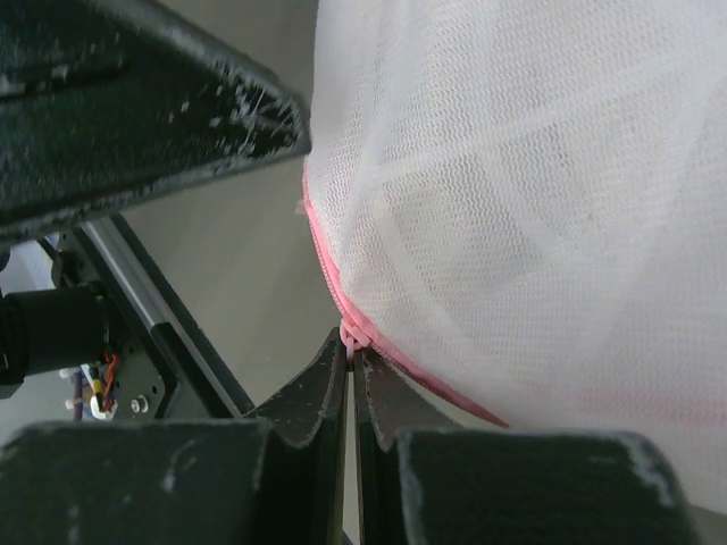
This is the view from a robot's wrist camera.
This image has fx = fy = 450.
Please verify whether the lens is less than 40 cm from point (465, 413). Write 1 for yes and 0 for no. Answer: 1
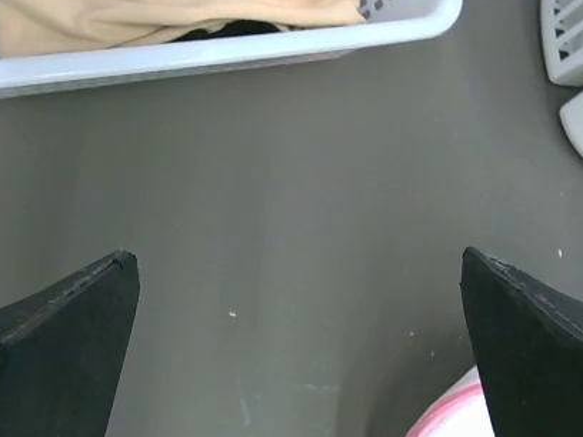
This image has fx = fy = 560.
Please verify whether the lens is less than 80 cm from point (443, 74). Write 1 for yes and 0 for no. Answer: 1
